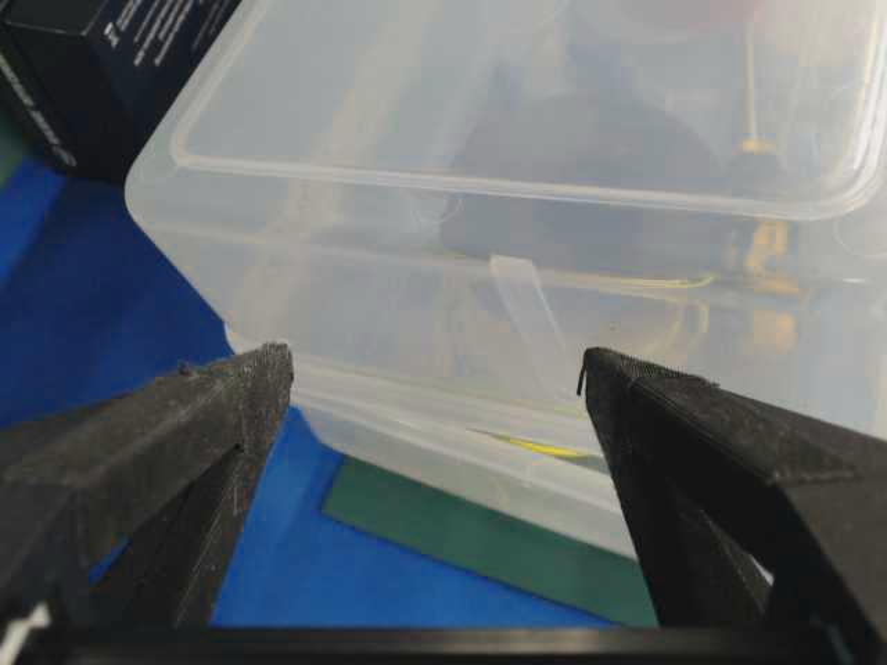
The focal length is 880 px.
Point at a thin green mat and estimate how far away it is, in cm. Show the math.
Location: (484, 532)
Endpoints: (484, 575), (505, 515)
Size in the image = sqrt((505 - 484)**2 + (575 - 515)**2) = 64 px
Real size ~ 2.2 cm
Distance from the camera = focal length * real size / size in the image = 880 * 2.2 / 64 = 30.3 cm
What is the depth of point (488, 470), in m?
0.250
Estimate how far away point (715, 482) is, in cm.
10.5
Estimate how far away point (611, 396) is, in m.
0.149
